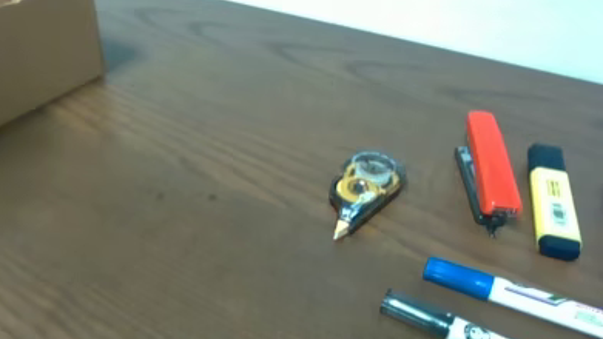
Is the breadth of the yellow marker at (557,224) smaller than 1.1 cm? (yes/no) No
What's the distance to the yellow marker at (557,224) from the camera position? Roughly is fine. Roughly 13 in
